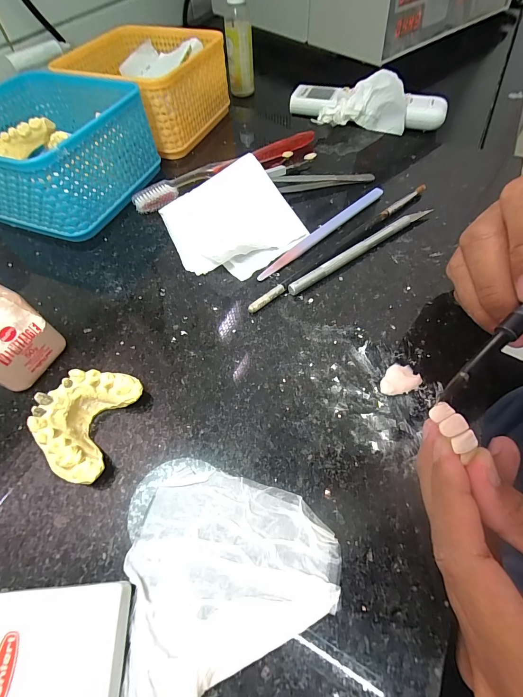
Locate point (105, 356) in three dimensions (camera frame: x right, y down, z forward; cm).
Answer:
(-9.7, 0.5, 19.4)

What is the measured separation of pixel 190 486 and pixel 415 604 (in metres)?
0.106

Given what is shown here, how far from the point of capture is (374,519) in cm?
14.2

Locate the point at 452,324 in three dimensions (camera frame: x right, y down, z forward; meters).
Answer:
(0.119, -0.015, 0.195)

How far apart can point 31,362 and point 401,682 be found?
0.222 meters

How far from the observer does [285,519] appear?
143mm

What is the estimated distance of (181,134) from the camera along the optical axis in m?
0.298

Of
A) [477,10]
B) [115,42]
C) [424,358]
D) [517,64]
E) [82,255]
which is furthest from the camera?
[517,64]

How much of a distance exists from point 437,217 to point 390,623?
26.2 centimetres

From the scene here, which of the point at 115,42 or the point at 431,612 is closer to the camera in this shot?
the point at 431,612

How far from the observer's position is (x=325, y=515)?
0.143m

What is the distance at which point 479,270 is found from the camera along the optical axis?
0.142m

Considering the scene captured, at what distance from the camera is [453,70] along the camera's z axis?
49.3cm

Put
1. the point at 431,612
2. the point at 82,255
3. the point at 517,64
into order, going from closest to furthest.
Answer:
1. the point at 431,612
2. the point at 82,255
3. the point at 517,64

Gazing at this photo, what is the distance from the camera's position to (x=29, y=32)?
410 millimetres

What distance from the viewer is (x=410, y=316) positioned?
0.200 m

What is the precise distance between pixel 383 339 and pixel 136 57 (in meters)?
0.391

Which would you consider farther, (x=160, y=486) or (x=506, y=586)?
(x=160, y=486)

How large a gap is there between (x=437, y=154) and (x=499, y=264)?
22.4 cm

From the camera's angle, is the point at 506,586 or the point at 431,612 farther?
the point at 431,612

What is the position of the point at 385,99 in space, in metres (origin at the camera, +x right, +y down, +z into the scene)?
(0.129, -0.258, 0.324)

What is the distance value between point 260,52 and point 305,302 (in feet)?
1.729

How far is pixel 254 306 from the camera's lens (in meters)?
0.204
